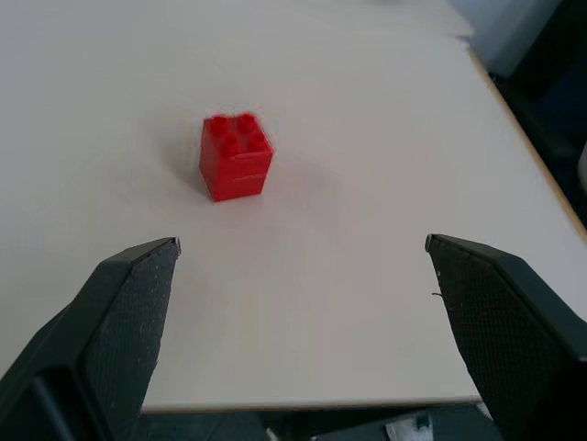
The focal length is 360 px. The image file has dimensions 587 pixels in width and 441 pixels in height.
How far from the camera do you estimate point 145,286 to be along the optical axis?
0.258ft

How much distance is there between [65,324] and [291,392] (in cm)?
12.4

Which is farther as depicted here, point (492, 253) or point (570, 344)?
point (492, 253)

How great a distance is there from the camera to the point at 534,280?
68 millimetres

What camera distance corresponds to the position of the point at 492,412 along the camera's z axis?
0.237 ft

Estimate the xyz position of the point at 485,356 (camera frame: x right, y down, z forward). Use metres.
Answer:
(0.041, 0.029, 0.075)

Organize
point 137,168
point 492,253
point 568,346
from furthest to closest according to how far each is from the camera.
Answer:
point 137,168, point 492,253, point 568,346

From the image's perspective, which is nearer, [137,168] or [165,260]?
[165,260]

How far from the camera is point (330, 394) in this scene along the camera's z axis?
16.6 centimetres

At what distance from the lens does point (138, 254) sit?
0.264 ft

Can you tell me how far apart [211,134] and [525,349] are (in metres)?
0.170

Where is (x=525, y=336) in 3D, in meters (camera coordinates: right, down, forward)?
(0.042, 0.021, 0.064)

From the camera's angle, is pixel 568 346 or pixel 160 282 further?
pixel 160 282

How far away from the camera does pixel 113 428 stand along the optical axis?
63mm

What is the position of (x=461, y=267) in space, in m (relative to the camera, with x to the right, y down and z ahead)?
(0.041, 0.012, 0.085)

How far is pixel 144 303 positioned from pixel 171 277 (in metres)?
0.020

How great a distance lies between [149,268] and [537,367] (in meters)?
0.078

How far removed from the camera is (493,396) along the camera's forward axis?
0.238 ft

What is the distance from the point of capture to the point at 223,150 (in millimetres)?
191

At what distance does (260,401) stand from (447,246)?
10.8cm

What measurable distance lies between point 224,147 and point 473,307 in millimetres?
144

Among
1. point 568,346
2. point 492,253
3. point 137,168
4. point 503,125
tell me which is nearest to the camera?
point 568,346

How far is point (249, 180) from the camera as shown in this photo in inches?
8.46
